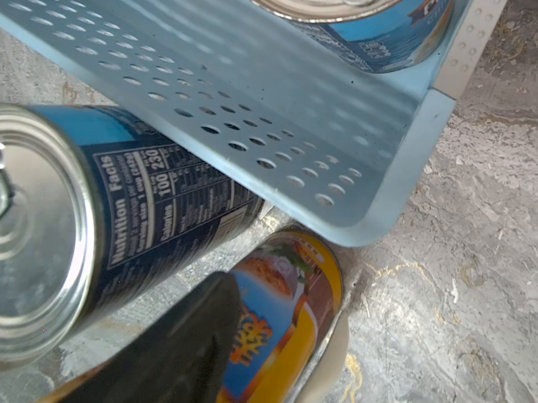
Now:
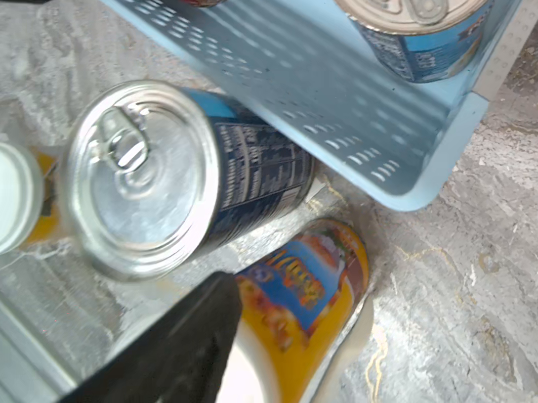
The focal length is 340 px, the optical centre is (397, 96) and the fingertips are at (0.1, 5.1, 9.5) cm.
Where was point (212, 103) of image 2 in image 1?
[96, 124]
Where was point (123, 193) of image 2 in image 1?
out of view
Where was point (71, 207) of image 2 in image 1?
out of view
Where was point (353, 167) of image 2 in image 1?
[288, 194]
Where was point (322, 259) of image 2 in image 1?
[272, 289]
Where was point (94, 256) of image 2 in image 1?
out of view
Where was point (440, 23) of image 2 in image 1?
[376, 2]
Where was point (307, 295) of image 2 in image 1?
[245, 345]
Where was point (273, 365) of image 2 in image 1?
out of view
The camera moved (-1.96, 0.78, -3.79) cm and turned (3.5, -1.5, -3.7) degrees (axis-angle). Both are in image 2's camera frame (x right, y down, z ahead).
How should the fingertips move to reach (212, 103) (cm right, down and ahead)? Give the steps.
Match in image 1: (96, 124)
Lens distortion: small
Corrected for the turn = (96, 124) rotated by (-3.5, 1.5, 3.7) degrees = (108, 125)
Parallax in x = 108 - 212 = -104 px
Pixels from centre = 108 - 397 = -289 px
Depth = (focal length * move right - pixels from centre * move ahead) / parallax = (340 * (-1.96) - (-289) * (-3.79)) / (-104) = (-666.4 - 1095.31) / (-104) = -1761.71 / (-104) = 16.9 cm
Right of the camera = (x - centre x) * depth / focal length = (212 - 397) * 16.9 / 340 = -9.2 cm
Down from the camera = (y - centre y) * depth / focal length = (103 - 96) * 16.9 / 340 = 0.3 cm
Offset = (right, down, depth) - fingertips = (-9.2, 0.3, 16.9) - (0.1, 5.1, 9.5) = (-9.3, -4.8, 7.4) cm
Would closing now pinch that exact spot? no
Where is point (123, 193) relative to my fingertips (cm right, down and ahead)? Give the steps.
Match in image 1: out of view, so can't triangulate
Depth by eye ~ 16.1 cm
Right of the camera ~ -13.0 cm
Down from the camera ~ 4.3 cm
Offset = (right, down, depth) - fingertips = (-13.0, 4.3, 16.1) - (0.1, 5.1, 9.5) = (-13.1, -0.8, 6.6) cm
Would closing now pinch that exact spot? no
